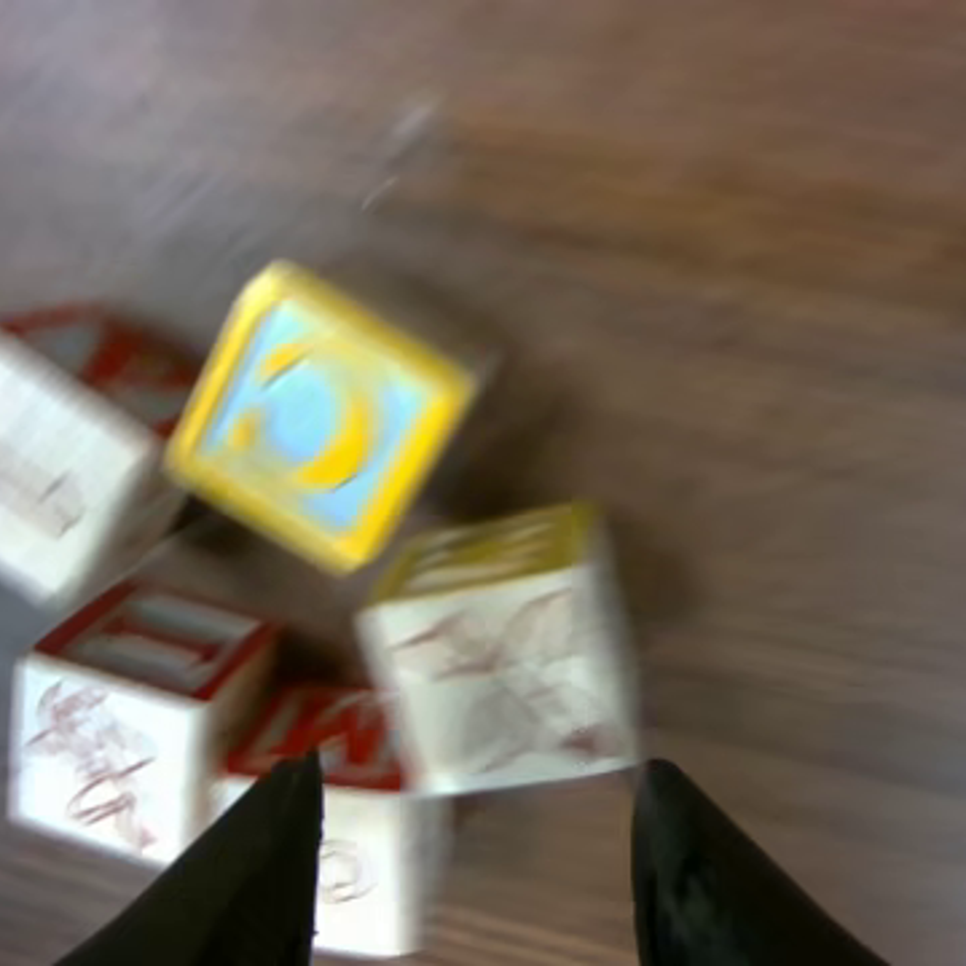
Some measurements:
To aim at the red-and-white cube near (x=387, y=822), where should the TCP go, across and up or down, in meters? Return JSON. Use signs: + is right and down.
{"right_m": -0.013, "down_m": 0.023}
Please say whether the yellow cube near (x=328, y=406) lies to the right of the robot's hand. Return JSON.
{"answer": false}
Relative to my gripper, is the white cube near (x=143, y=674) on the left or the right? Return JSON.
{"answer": "left"}
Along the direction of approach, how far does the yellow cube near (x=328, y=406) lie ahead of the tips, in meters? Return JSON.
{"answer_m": 0.028}
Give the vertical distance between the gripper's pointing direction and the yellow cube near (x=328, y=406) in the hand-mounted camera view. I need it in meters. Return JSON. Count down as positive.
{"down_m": -0.035}
